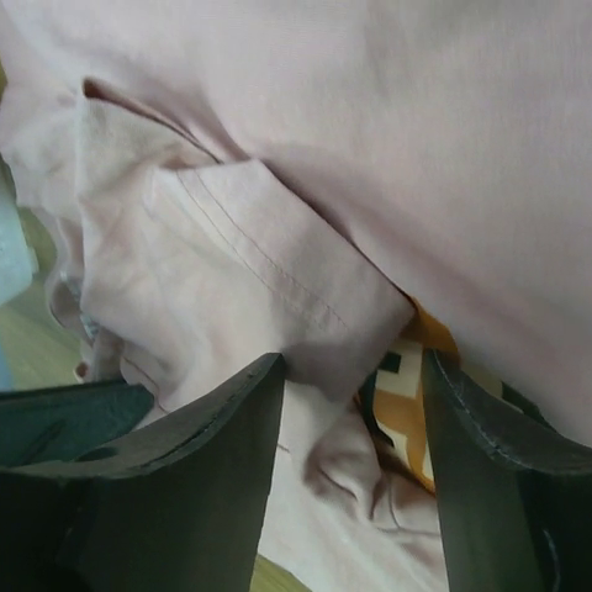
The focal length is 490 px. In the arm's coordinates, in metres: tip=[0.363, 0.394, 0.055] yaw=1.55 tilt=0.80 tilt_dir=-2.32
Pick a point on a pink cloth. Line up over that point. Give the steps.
Pink cloth: at (543, 165)
Going straight down, the gripper lands at: (363, 355)
Error right in the picture ≈ 0.046 m
Error up in the picture ≈ 0.059 m
Picture right, in the arm's axes = (cos(yaw), sin(yaw)) = (cos(1.55), sin(1.55)) = (0.021, 1.000)
Picture up, in the arm's axes = (-sin(yaw), cos(yaw)) = (-1.000, 0.021)
Move = error right × picture right + error up × picture up = 0.046 × (0.021, 1.000) + 0.059 × (-1.000, 0.021) = (-0.058, 0.047) m
Target = tip + move = (0.363, 0.394) + (-0.058, 0.047) = (0.305, 0.441) m
Length of the move = √((-0.058)² + 0.047²) = 0.075 m
Lined up before moving (within 0.02 m)? 0.075 ≥ 0.02, so no
